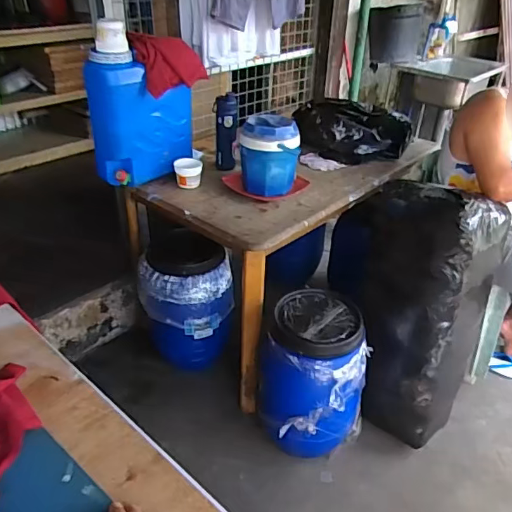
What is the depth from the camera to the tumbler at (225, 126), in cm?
171.8
